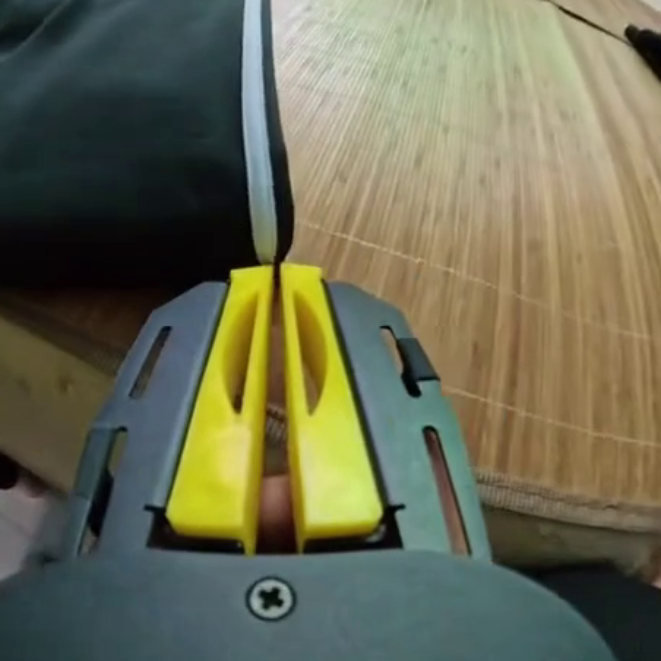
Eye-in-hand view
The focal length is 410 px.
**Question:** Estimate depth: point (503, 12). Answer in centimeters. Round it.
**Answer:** 51 cm

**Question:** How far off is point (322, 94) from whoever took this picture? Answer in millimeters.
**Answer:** 331 mm

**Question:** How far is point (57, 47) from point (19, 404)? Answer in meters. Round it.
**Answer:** 0.27 m

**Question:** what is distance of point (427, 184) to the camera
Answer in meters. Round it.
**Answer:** 0.30 m

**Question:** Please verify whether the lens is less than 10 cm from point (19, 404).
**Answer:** no

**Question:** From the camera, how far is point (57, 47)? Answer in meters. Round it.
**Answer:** 0.22 m

